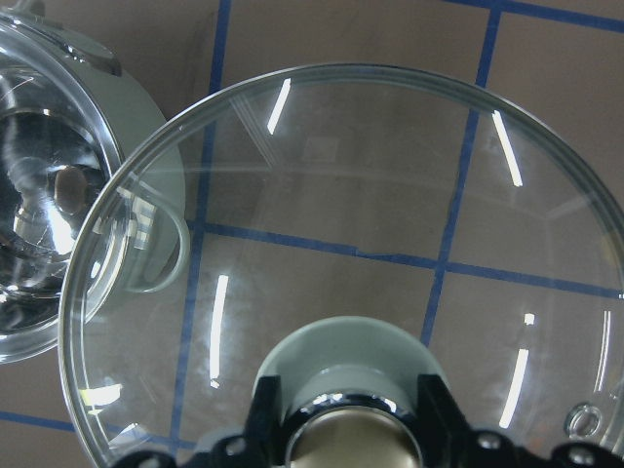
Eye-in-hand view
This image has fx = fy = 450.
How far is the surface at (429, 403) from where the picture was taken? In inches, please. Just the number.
5
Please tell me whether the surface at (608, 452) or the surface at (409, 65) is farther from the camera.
surface at (409, 65)
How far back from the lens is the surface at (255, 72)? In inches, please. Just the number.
16
